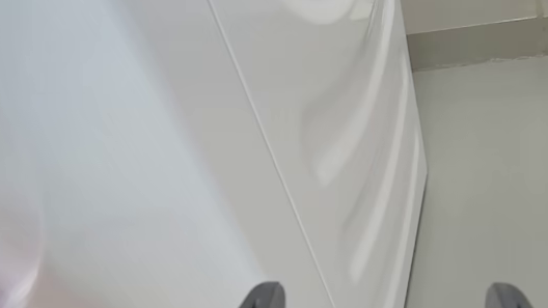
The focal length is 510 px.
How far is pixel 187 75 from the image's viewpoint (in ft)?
0.668

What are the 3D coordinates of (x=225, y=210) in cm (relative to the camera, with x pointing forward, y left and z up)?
(22.4, 2.0, -2.5)

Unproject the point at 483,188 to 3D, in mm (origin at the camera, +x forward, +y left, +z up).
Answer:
(626, -271, -44)

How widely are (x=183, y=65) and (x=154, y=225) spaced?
7.9cm

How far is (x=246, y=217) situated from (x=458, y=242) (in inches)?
16.18

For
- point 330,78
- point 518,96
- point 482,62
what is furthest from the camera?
point 482,62

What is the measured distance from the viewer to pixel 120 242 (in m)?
0.259

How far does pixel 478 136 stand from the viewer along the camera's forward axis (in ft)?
2.357

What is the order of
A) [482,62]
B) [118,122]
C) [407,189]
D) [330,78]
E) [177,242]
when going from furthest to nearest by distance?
[482,62], [407,189], [330,78], [177,242], [118,122]

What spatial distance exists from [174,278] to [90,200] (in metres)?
0.057

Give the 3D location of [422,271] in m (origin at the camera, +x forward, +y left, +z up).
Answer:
(0.551, -0.169, -0.134)

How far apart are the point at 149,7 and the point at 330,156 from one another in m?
0.171

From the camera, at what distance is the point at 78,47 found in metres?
0.191

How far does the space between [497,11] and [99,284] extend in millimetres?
819

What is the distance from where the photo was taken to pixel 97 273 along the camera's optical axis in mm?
283

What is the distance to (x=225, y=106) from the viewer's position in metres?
0.226

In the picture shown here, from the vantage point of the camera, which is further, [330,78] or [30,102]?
[330,78]

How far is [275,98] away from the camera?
0.877 feet

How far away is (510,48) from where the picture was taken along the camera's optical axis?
0.851m

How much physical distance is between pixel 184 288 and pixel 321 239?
0.088 metres

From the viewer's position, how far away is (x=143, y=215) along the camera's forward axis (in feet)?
0.786

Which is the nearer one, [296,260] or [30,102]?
[30,102]

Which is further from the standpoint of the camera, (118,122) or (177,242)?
(177,242)
